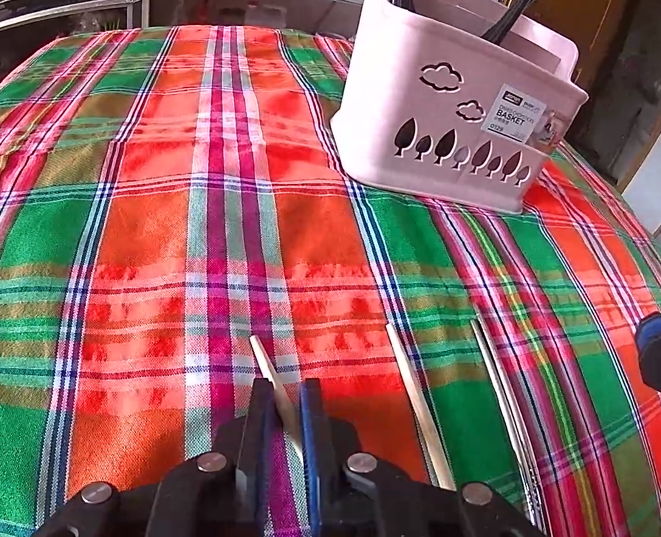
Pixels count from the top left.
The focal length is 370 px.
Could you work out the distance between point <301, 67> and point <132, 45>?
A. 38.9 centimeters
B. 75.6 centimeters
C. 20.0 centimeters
C
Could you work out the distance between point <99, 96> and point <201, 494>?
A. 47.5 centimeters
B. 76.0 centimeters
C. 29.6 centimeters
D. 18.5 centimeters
C
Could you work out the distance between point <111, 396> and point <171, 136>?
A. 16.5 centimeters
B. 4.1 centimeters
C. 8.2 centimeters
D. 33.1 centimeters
A
